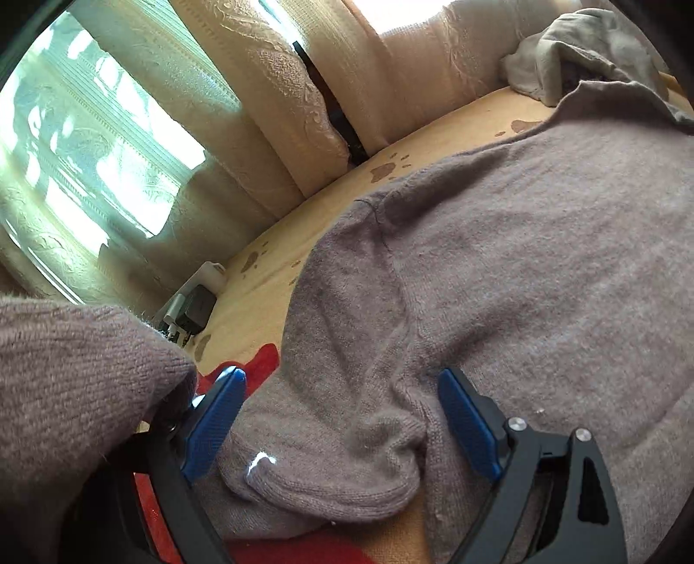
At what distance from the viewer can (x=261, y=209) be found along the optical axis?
1.284 feet

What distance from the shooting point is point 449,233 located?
0.163m

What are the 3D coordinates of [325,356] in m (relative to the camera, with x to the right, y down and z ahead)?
(-0.009, 0.034, 0.148)

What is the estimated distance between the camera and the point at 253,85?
0.704 feet

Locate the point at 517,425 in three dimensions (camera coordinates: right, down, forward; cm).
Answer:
(5.5, 4.1, 6.3)

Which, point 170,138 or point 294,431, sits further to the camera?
point 170,138

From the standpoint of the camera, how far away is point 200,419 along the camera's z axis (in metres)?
0.070

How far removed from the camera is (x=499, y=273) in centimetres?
12.5

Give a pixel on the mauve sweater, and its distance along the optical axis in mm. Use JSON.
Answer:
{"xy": [542, 269], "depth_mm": 108}

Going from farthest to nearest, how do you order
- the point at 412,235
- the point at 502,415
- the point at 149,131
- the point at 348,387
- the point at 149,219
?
1. the point at 149,219
2. the point at 149,131
3. the point at 412,235
4. the point at 348,387
5. the point at 502,415

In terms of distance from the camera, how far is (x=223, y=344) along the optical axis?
0.936 feet

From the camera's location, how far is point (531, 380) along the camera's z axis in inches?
3.39

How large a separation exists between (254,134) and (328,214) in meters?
0.148

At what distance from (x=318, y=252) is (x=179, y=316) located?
0.949 ft

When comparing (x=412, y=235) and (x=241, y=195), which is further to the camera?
(x=241, y=195)

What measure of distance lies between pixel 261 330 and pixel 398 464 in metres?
0.195

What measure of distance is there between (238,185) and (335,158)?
15.5cm

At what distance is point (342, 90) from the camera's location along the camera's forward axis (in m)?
0.262

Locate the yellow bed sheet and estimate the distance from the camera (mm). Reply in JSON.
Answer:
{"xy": [269, 286], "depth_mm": 294}
